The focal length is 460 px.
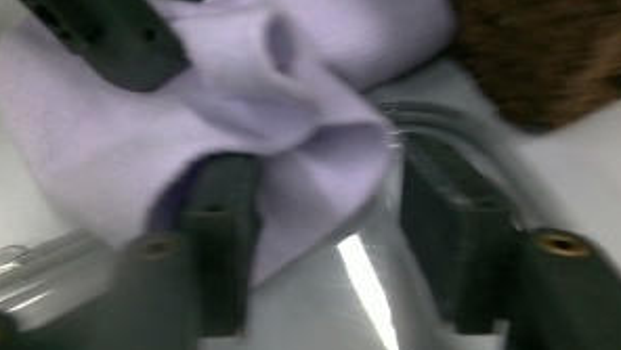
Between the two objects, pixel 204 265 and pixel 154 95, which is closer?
pixel 204 265

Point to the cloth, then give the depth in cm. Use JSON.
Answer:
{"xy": [108, 124], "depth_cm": 10.6}

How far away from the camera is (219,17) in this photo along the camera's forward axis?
98 mm

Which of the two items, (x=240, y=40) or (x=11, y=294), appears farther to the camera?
(x=11, y=294)

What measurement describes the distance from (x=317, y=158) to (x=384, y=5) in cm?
4.7

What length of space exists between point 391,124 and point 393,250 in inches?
1.40

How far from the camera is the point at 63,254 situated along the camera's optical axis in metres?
0.118

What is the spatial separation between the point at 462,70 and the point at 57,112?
11.2cm

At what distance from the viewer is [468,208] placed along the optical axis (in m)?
0.069

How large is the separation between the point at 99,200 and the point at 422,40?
90 mm

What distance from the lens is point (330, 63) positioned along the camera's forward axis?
0.117 metres

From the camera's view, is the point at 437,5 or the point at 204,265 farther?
the point at 437,5

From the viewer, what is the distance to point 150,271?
6.2cm

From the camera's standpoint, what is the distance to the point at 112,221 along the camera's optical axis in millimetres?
88

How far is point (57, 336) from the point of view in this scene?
0.059 m

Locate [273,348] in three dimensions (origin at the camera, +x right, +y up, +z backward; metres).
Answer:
(-0.009, -0.040, -0.107)

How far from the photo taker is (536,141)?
126 millimetres

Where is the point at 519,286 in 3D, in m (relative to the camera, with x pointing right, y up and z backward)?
(0.029, -0.015, -0.065)
